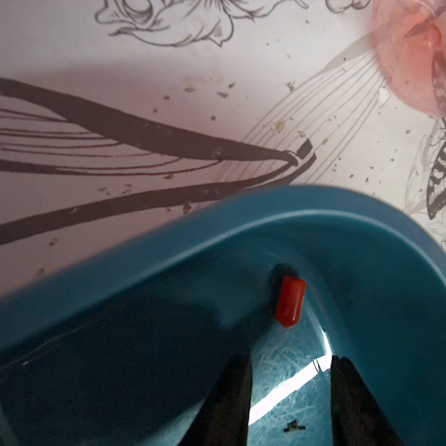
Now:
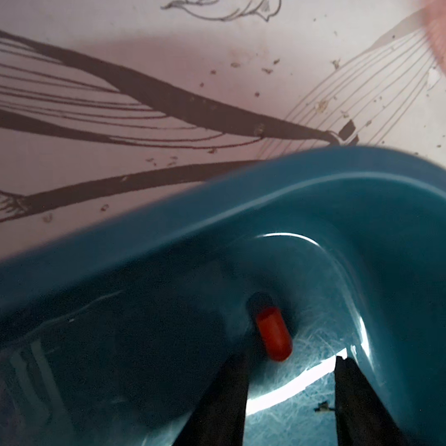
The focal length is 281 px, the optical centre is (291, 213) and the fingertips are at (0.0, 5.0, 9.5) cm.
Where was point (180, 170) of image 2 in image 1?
[135, 198]
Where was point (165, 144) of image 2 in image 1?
[118, 171]
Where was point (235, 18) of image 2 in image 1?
[188, 43]
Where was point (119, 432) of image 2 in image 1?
out of view
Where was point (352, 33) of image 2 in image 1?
[304, 57]
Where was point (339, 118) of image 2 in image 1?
[296, 137]
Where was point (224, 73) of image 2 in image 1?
[178, 98]
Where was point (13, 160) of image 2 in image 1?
out of view
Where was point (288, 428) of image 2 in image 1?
out of view
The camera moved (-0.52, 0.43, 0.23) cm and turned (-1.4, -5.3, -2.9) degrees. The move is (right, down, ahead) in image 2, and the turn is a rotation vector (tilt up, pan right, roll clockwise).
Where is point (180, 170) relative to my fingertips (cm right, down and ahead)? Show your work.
Match in image 1: (135, 198)
Lens distortion: small, but non-square pixels can throw off triangulation
Estimated depth ≈ 10.1 cm
Right of the camera = (x − centre x) × depth ÷ focal length = (180 − 291) × 10.1 ÷ 281 = -4.0 cm
Down from the camera = (y − centre y) × depth ÷ focal length = (170 − 213) × 10.1 ÷ 281 = -1.5 cm
From the fingertips = (right, down, depth) − fingertips = (-4.0, -1.5, 10.1) − (0.0, 5.0, 9.5) = (-4.0, -6.5, 0.6) cm
Would the fingertips close on that exact spot? no
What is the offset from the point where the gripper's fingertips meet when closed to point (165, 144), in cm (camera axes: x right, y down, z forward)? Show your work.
Match in image 1: (118, 171)
Lens distortion: small, but non-square pixels can throw off triangulation
Estimated depth ≈ 9.9 cm
Right of the camera = (x − centre x) × depth ÷ focal length = (165 − 291) × 9.9 ÷ 281 = -4.4 cm
Down from the camera = (y − centre y) × depth ÷ focal length = (144 − 213) × 9.9 ÷ 281 = -2.4 cm
From the fingertips = (right, down, depth) − fingertips = (-4.4, -2.4, 9.9) − (0.0, 5.0, 9.5) = (-4.4, -7.4, 0.4) cm
Would the fingertips close on that exact spot? no
